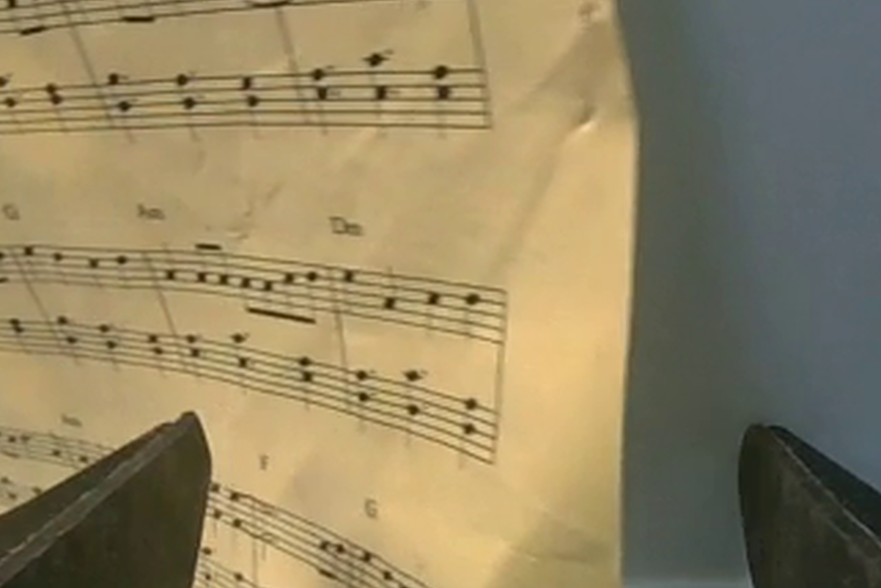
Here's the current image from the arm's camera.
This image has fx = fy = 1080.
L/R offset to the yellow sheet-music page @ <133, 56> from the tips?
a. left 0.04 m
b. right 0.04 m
a
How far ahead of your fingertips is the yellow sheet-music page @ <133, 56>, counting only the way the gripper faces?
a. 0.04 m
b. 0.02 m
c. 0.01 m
a
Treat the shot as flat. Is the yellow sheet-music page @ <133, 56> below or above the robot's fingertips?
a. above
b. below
a
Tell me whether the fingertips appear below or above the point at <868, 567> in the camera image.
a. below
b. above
b
